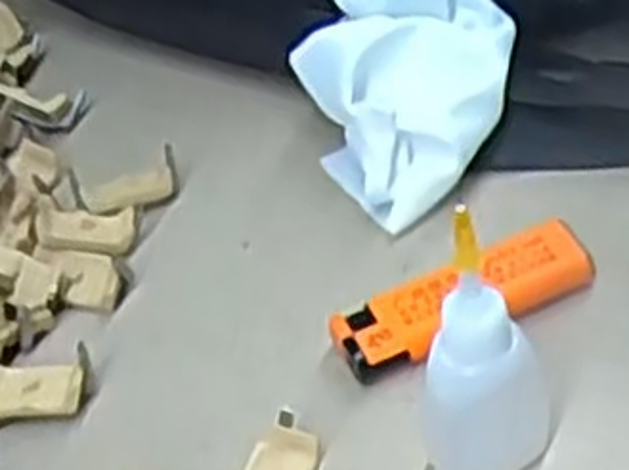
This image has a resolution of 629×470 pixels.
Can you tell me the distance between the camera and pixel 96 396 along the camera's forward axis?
0.407 m

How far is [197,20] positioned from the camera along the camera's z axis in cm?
50.1

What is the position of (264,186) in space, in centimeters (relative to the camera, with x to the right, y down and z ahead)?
(-1.7, -1.7, 46.3)

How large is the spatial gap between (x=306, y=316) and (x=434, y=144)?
2.75 inches

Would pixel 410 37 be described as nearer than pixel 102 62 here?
Yes

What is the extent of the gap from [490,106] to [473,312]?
0.121 meters

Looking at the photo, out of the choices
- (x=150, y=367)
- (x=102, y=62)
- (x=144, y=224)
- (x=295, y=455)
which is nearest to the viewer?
(x=295, y=455)

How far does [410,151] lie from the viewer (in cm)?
43.7

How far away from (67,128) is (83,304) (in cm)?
8.8

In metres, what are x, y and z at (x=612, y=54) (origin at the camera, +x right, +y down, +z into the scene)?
(0.104, -0.063, 0.457)

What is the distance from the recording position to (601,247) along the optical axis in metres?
0.414

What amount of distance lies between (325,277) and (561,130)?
9.3 cm

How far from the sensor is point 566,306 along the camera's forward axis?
399 mm

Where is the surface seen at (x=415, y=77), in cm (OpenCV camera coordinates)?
(3.3, -5.1, 43.0)

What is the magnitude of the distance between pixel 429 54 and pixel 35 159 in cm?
14.5

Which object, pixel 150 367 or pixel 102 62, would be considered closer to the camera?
pixel 150 367

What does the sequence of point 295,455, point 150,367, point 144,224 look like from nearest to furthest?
point 295,455, point 150,367, point 144,224

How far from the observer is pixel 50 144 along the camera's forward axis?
0.490 m

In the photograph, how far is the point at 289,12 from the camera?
18.81 inches

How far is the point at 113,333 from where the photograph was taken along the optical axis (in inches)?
16.66

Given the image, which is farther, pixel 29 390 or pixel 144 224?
pixel 144 224

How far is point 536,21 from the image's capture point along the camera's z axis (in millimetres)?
452
